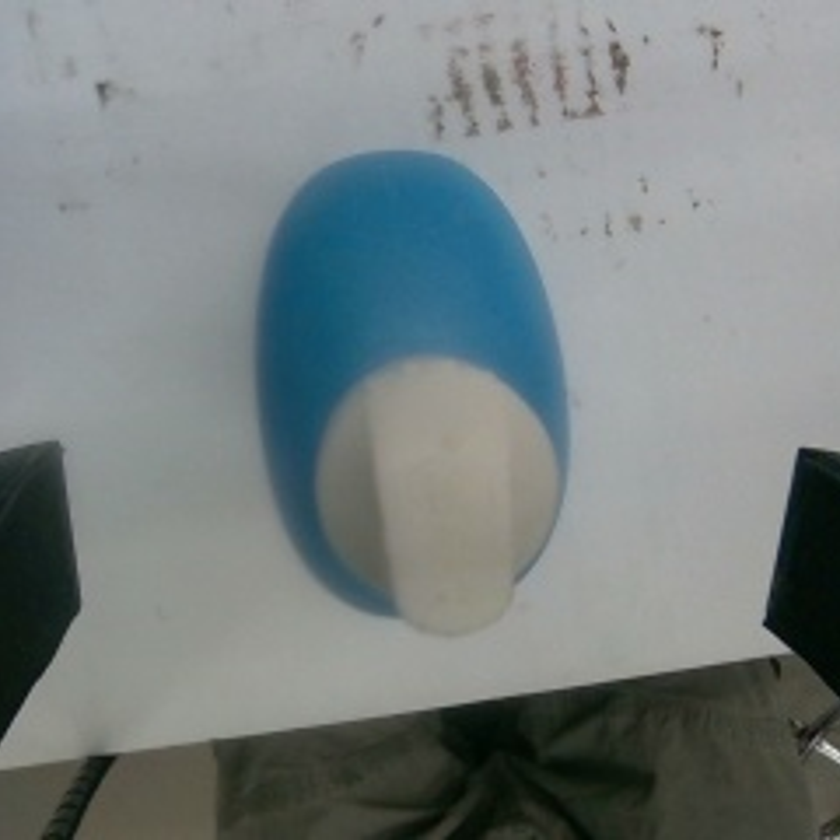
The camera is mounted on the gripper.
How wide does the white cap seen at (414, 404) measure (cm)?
about 3.2 cm
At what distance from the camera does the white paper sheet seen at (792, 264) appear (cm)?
about 28.5 cm
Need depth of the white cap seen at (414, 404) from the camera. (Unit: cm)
about 9.9 cm
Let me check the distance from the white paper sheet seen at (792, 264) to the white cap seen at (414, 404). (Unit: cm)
about 25.2 cm
